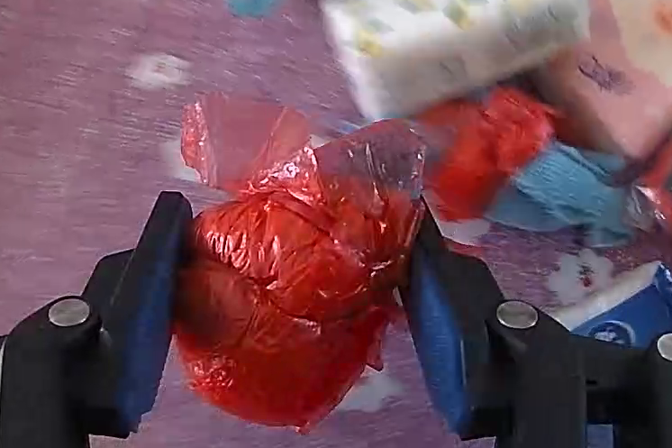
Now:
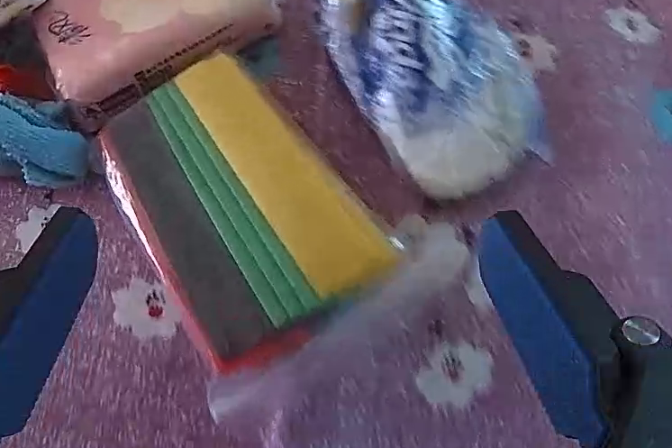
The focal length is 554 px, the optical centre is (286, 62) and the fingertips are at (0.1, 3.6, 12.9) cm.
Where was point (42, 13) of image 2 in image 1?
[568, 51]
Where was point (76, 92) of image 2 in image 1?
[639, 148]
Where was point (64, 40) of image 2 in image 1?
[605, 86]
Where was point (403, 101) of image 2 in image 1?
out of view
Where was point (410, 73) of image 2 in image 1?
out of view
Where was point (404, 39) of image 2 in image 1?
out of view
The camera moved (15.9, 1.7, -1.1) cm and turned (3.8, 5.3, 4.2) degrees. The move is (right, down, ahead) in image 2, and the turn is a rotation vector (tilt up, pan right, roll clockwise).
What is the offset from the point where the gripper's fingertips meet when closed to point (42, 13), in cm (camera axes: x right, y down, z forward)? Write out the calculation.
In image 1: (568, 51)
Lens distortion: too large to triangulate
Depth ≈ 18.2 cm
Right of the camera ≈ -8.6 cm
Down from the camera ≈ -1.7 cm
Offset = (right, down, depth) − fingertips = (-8.6, -1.7, 18.2) − (0.1, 3.6, 12.9) = (-8.7, -5.3, 5.3) cm
Would the fingertips close on that exact spot? no
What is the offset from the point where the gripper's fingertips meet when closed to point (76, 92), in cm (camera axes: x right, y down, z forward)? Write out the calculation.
In image 1: (639, 148)
Lens distortion: too large to triangulate
Depth ≈ 16.1 cm
Right of the camera ≈ -6.5 cm
Down from the camera ≈ 0.9 cm
Offset = (right, down, depth) − fingertips = (-6.5, 0.9, 16.1) − (0.1, 3.6, 12.9) = (-6.6, -2.7, 3.2) cm
Would the fingertips close on that exact spot? no
